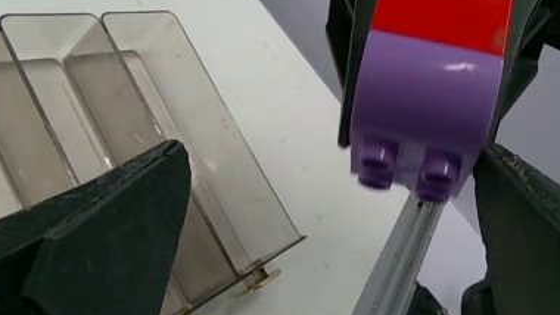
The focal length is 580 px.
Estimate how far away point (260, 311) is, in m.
0.477
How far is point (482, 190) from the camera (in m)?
0.137
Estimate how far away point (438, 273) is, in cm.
70.4
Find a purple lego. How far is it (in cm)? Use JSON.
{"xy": [428, 94], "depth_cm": 13.1}
